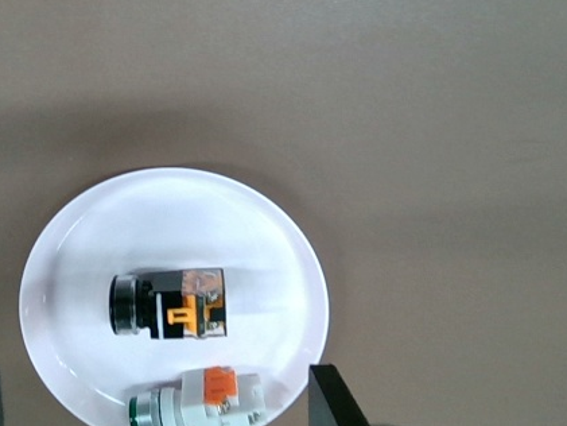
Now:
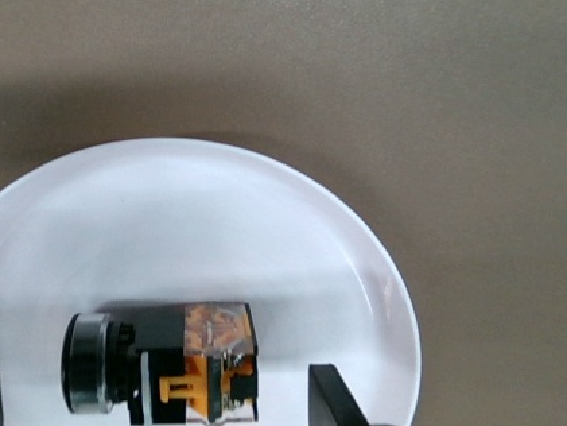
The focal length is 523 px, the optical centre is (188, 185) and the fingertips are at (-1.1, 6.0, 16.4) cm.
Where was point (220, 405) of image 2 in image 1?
[203, 326]
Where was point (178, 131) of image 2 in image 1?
[178, 160]
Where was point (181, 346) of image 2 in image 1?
[180, 290]
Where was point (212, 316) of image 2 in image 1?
[199, 275]
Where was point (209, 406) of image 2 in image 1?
[197, 326]
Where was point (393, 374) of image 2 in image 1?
[313, 313]
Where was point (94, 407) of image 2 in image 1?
[129, 331]
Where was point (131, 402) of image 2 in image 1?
[151, 325]
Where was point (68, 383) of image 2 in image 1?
[113, 315]
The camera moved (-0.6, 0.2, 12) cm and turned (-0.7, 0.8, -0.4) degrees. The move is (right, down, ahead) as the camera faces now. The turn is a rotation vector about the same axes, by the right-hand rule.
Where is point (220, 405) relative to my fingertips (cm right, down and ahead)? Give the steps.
Match in image 1: (203, 326)
Lens distortion: small
Corrected for the turn = (203, 326) rotated by (0.7, -0.8, 0.4) degrees = (195, 319)
Shift in y = 319 - 405 = -86 px
Pixels from centre = 319 - 185 = 134 px
Depth = (focal length × move down - pixels from centre × move ahead) / shift = (523 × 0.2 - 134 × 12) / (-86) = (104.6 - 1608) / (-86) = -1503.4 / (-86) = 17.5 cm
Right of the camera = (x - centre x) × depth / focal length = (220 - 188) × 17.5 / 523 = 1.1 cm
Down from the camera = (y - centre y) × depth / focal length = (405 - 185) × 17.5 / 523 = 7.4 cm
From the fingertips = (right, down, depth) - fingertips = (1.1, 7.4, 17.5) - (-1.1, 6.0, 16.4) = (2.2, 1.4, 1.1) cm
Between the fingers? maybe
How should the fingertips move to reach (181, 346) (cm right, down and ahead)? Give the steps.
Match in image 1: (180, 290)
Lens distortion: small
Corrected for the turn = (180, 290) rotated by (0.7, -0.8, 0.4) degrees = (172, 283)
Shift in y = 283 - 346 = -63 px
Pixels from centre = 283 - 185 = 98 px
Depth = (focal length × move down - pixels from centre × move ahead) / shift = (523 × 0.2 - 98 × 12) / (-63) = (104.6 - 1176) / (-63) = -1071.4 / (-63) = 17.0 cm
Right of the camera = (x - centre x) × depth / focal length = (181 - 188) × 17.0 / 523 = -0.2 cm
Down from the camera = (y - centre y) × depth / focal length = (346 - 185) × 17.0 / 523 = 5.2 cm
From the fingertips = (right, down, depth) - fingertips = (-0.2, 5.2, 17.0) - (-1.1, 6.0, 16.4) = (0.9, -0.8, 0.6) cm
Between the fingers? maybe
